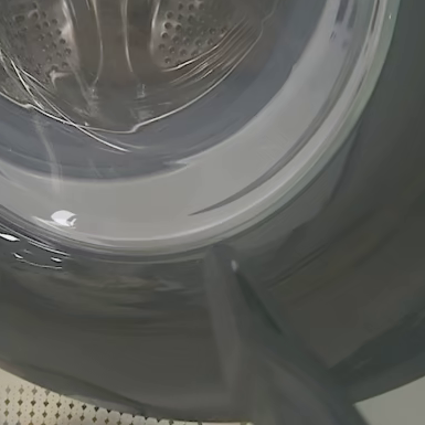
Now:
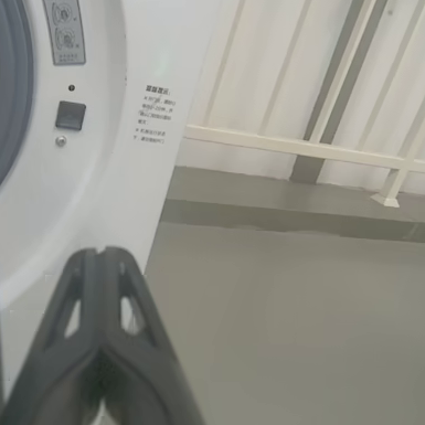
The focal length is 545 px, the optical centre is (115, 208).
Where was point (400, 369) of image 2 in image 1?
out of view
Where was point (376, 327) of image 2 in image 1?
out of view
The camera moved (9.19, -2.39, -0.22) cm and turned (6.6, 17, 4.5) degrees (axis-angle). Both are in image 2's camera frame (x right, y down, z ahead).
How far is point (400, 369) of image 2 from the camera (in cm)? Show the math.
In image 1: out of view, so can't triangulate
Depth ≈ 106.6 cm
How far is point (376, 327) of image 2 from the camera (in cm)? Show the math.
In image 1: out of view, so can't triangulate
Depth ≈ 119.0 cm
